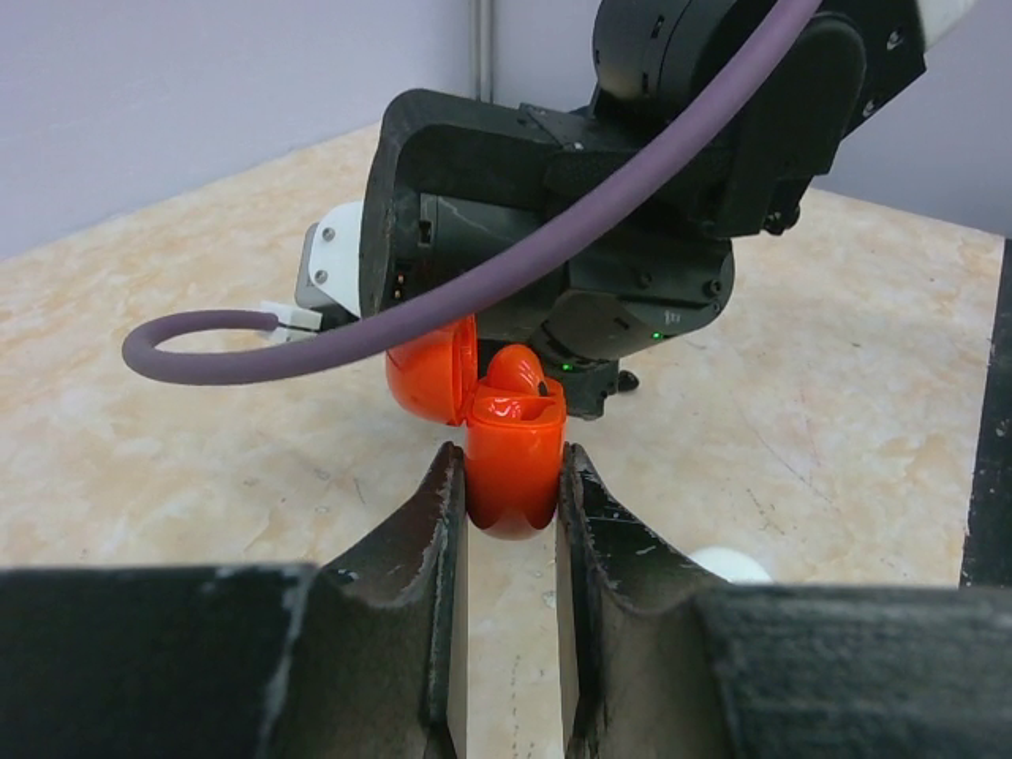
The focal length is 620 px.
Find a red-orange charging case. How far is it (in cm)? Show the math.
Position in the image: (511, 410)
Endpoints: (439, 330), (553, 511)
Size in the image = √((553 − 439)² + (511 − 330)²) = 214 px
True size ≈ 4.2 cm
Distance from the camera = focal length × true size ÷ size in the image = 620 × 4.2 ÷ 214 = 12.2 cm
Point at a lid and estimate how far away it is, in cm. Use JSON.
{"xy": [430, 370], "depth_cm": 11.8}
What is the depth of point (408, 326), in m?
0.116
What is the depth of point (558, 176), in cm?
17.1
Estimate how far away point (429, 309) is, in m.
0.115
